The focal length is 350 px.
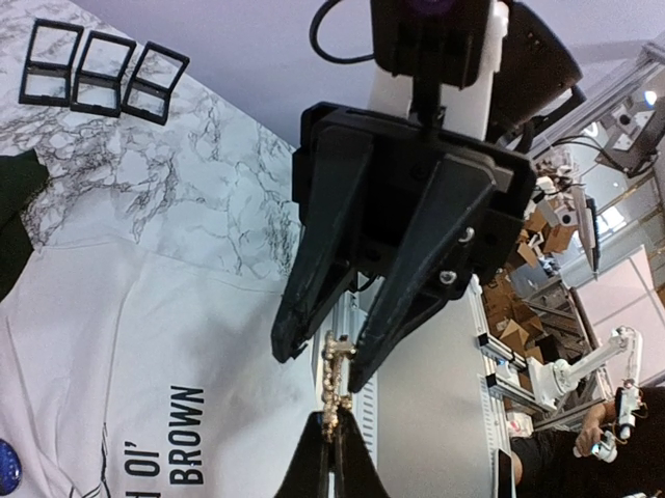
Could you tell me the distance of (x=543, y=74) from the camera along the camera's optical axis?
0.478 ft

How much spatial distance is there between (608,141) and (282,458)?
0.84 metres

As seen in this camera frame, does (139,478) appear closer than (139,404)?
Yes

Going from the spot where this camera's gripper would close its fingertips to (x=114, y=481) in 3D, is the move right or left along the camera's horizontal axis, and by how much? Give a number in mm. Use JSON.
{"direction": "left", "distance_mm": 164}

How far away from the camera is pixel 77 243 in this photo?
0.905ft

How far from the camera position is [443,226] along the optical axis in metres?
0.10

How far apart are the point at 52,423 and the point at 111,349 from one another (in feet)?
0.28

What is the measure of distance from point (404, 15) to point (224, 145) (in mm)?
464

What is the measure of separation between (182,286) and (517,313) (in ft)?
10.23

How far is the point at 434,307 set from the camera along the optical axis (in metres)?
0.13

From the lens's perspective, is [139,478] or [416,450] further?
[416,450]

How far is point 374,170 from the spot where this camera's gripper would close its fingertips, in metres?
0.09

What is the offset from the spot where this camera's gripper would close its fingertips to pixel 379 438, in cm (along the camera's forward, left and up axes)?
(32.6, -6.6, -20.4)

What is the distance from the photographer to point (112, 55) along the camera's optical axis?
423 mm

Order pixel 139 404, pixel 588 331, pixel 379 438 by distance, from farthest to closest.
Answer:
pixel 588 331 → pixel 379 438 → pixel 139 404

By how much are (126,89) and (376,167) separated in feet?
1.47

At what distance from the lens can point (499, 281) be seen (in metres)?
3.22

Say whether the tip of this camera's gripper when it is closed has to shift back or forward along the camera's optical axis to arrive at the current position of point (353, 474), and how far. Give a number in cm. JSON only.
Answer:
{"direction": "back", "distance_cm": 3.0}

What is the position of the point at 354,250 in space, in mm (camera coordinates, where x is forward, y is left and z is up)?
(147, -10, -3)

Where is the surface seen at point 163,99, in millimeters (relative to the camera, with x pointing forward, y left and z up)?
(457, 246, 215)

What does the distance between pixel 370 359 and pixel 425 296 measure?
5.9cm

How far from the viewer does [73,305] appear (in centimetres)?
24.3

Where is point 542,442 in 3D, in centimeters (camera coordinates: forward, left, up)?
(77.5, -60.7, -56.5)

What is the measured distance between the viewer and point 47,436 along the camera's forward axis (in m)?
0.17

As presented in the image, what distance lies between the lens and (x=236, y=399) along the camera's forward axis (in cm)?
30.7

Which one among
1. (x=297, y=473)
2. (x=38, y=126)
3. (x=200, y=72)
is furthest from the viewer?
(x=200, y=72)

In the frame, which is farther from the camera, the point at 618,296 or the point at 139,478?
the point at 618,296
